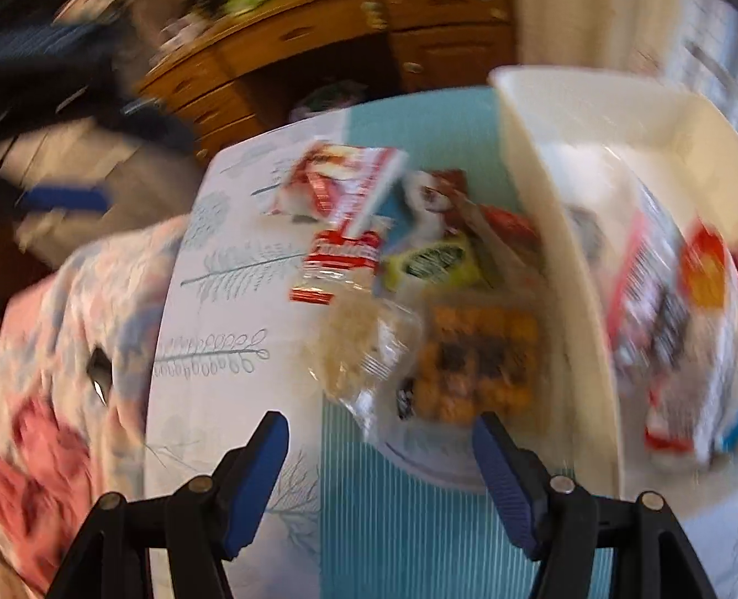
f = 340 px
**Question:** How far away does point <244, 314> sit from the point where this was shot? (in centimeters) Round it. Say it as you would aloud.
**Answer:** Twenty-nine centimetres

**Question:** Please tell me the depth of point <451, 425> as seen from the camera. (in centimeters) Round it. Say it as you would aloud.
**Answer:** Eighteen centimetres

**Question:** I want to know how far point <385, 584> is from the camera. (in centimeters) Round it. Say it as you would aloud.
**Answer:** Seventeen centimetres

**Question:** Depth check: which is nearer the camera, point <135, 295> or point <458, 519>?
**Answer:** Point <458, 519>

**Question:** i need the depth for point <473, 364>
(in centimeters) Round it. Say it as you would aloud.
**Answer:** Eighteen centimetres

**Question:** the camera and point <361, 335> less than 35 centimetres apart? Yes or no?
**Answer:** Yes

